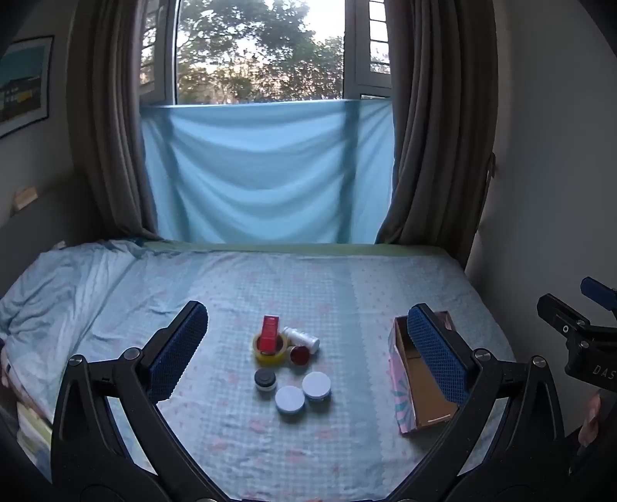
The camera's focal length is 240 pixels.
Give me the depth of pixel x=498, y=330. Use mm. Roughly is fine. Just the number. 613
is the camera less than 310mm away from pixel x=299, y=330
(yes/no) no
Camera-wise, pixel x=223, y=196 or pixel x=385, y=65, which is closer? pixel x=385, y=65
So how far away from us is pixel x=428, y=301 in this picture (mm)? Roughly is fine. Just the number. 772
